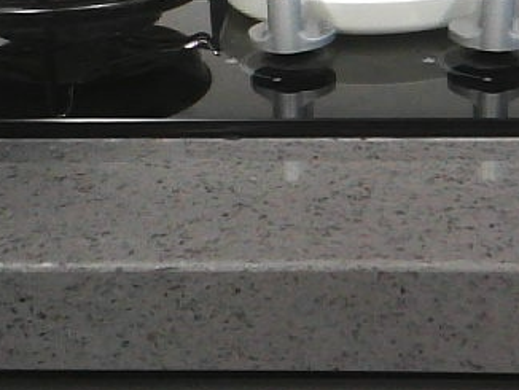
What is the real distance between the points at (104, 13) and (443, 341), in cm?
31.2
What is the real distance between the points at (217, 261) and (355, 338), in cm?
4.9
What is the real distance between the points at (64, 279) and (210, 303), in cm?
4.4
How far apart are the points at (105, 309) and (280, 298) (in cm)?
5.4
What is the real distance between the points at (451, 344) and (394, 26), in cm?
19.4
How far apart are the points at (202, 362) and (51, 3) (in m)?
0.285
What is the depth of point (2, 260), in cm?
23.6
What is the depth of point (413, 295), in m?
0.234
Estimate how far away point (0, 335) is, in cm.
24.3
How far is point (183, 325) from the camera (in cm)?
24.0
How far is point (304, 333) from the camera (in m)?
0.241
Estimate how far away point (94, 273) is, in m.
0.235
